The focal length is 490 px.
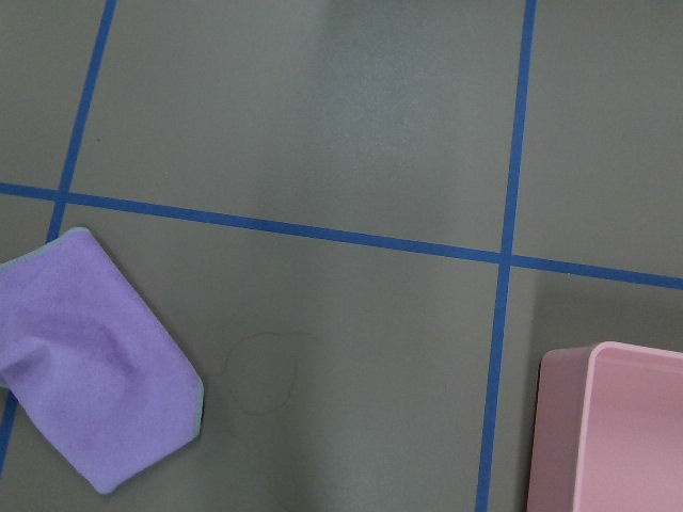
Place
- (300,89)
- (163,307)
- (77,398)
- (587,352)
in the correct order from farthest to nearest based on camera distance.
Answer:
(300,89) → (163,307) → (77,398) → (587,352)

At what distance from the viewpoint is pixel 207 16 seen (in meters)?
0.470

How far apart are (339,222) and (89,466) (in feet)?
0.938

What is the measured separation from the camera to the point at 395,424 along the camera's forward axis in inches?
16.38

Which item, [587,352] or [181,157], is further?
[181,157]

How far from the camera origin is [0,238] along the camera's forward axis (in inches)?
17.20

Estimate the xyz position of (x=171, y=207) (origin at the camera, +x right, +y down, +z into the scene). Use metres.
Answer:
(-0.154, -0.042, 0.442)

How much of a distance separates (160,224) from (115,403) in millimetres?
155

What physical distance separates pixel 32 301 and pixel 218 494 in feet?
0.722

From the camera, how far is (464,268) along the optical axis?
436 mm

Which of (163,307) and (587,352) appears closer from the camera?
(587,352)

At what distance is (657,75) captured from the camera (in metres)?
0.463

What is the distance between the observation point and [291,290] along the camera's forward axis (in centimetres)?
43.2

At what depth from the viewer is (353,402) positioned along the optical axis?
1.373 feet

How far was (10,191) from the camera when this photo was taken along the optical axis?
1.455 feet

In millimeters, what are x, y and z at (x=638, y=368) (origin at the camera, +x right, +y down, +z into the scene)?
(253, 98, 421)

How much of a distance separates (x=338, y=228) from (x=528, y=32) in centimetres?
26.3

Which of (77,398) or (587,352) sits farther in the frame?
(77,398)

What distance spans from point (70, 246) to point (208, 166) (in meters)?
0.135

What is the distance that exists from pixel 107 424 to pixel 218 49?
1.131 ft

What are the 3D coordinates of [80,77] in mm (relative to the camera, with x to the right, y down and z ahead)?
(-245, -166, 460)

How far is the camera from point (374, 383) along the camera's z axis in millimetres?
421

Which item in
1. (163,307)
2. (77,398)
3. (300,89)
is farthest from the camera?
(300,89)
